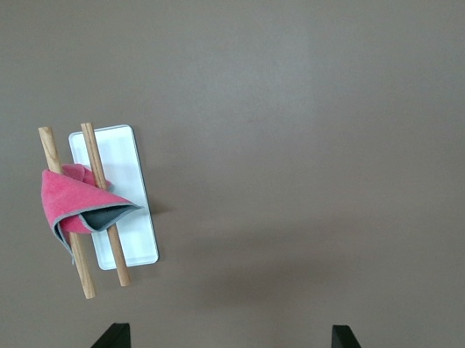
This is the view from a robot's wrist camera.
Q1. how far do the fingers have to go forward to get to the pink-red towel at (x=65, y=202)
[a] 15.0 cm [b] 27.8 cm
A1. b

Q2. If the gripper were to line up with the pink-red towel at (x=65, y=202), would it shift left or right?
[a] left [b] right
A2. a

